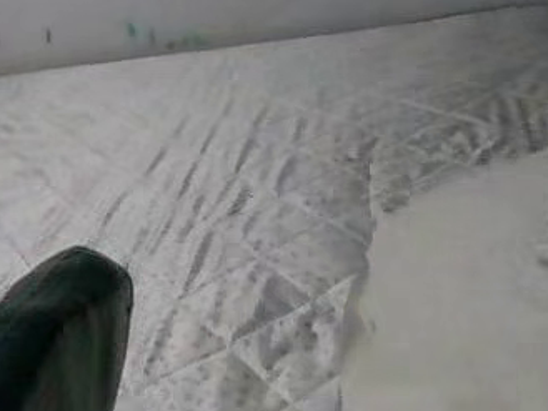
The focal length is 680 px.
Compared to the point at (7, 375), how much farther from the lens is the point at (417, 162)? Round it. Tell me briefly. By about 77 cm.
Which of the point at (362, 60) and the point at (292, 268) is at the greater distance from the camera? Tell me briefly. The farther one is the point at (362, 60).
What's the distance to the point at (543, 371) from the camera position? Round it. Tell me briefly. Close to 30 cm.
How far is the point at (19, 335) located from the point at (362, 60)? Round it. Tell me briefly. approx 115 cm
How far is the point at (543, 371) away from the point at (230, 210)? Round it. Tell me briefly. Around 56 cm.
